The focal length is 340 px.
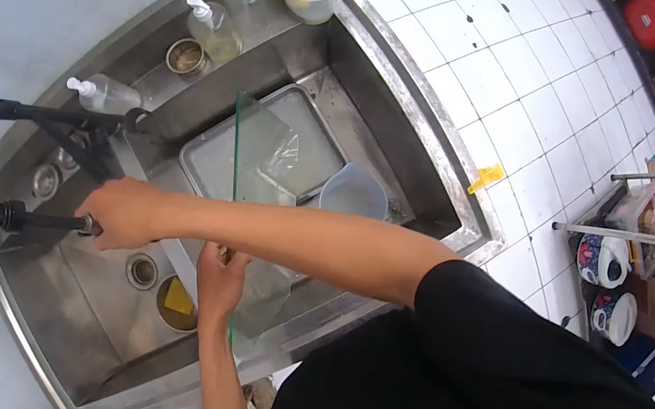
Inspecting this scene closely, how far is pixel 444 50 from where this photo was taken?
150.8 cm

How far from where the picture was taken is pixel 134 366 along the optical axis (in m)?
0.889

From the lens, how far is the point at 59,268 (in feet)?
2.728

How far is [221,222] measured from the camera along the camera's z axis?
298mm

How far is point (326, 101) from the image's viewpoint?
0.936 meters

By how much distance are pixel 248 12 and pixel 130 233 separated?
1.550 ft

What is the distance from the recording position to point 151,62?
0.578m

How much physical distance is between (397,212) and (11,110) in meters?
0.911

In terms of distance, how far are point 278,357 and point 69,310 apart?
27.19 inches

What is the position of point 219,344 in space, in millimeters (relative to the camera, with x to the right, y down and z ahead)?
(-133, 178, 393)

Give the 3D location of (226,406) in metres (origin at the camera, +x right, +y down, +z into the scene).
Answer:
(-0.119, 0.255, 0.363)

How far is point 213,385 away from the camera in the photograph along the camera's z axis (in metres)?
0.369

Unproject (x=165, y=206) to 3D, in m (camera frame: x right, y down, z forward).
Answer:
(-0.148, 0.000, 0.292)

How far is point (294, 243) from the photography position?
0.292 meters

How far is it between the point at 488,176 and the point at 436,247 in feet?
1.437

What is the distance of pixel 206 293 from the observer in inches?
15.84
